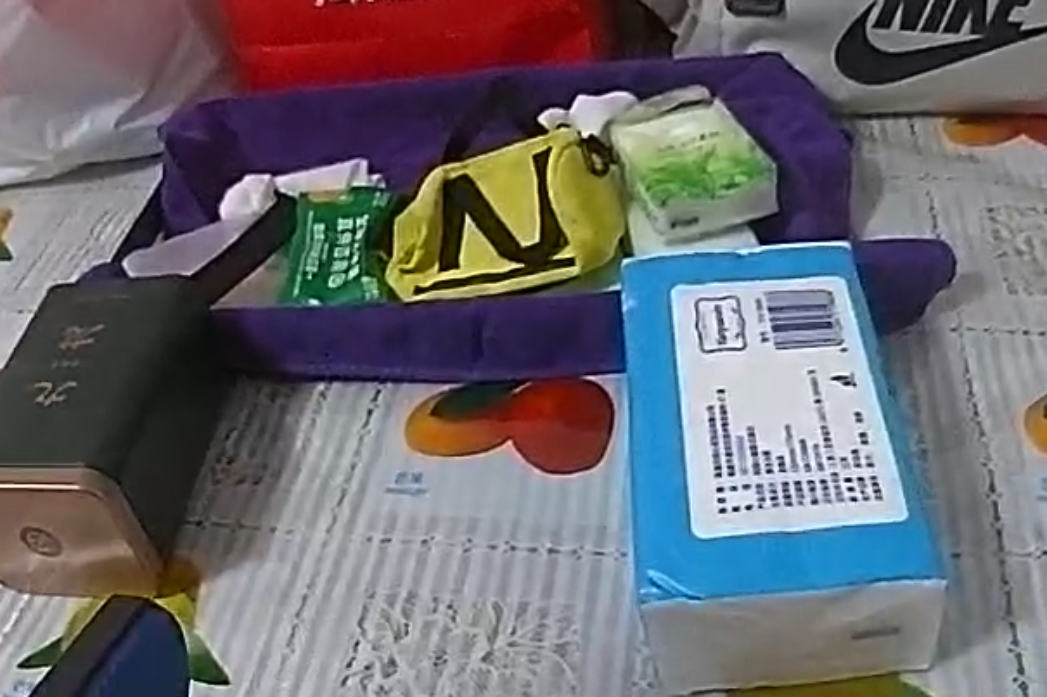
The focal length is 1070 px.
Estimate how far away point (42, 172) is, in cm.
59.5
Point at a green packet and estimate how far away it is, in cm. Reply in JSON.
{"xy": [334, 225], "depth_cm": 51.4}
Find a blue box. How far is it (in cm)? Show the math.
Pixel: (777, 514)
Edges: (630, 478), (907, 452)
Size in pixels = sqrt((907 - 630)^2 + (478 - 452)^2) = 278 px
Real size ≈ 8.6 cm
Distance from the camera = focal length * real size / size in pixels = 1070 * 8.6 / 278 = 33.1 cm
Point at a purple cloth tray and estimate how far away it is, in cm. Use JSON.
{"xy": [393, 123], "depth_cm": 58.9}
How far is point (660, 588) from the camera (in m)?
0.29
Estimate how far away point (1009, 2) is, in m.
0.54
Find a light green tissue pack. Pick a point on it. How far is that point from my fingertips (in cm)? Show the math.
Where the fingertips would meet: at (640, 598), depth ≈ 12.9 cm
Light green tissue pack: at (700, 179), depth ≈ 44.4 cm
Forward = object depth - fingertip depth = 44.4 - 12.9 = 31.5 cm
Right of the fingertips ≈ 2.7 cm
Down from the fingertips ≈ -8.9 cm
Distance = sqrt(forward^2 + right^2 + down^2) = sqrt(31.5^2 + 2.7^2 + (-8.9)^2) = 32.8 cm
